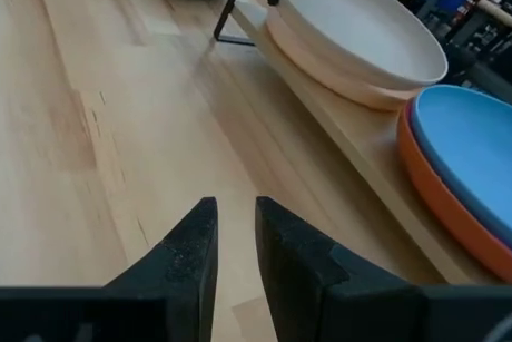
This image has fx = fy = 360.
- gripper to the orange plate at pixel (483,245) move?? left right up down fwd back
Give it in m.
- right 0.152 metres / down 0.072 metres / forward 0.082 metres
